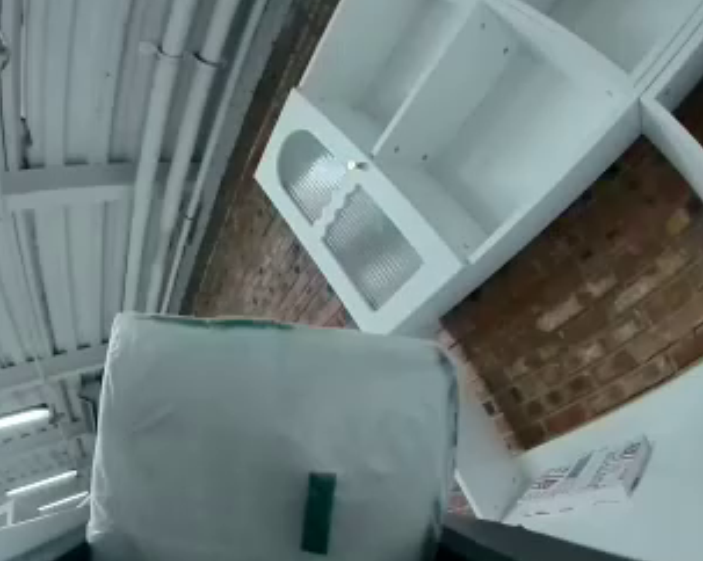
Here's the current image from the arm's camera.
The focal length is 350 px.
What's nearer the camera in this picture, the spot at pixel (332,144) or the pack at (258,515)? The pack at (258,515)
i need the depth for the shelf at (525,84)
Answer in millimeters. 775 mm
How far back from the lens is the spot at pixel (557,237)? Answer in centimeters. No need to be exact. 84 cm
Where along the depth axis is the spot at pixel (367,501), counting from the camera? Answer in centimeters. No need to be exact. 8 cm
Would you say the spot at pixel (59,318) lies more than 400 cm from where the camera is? No
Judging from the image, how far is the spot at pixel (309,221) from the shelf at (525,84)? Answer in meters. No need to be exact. 0.62 m
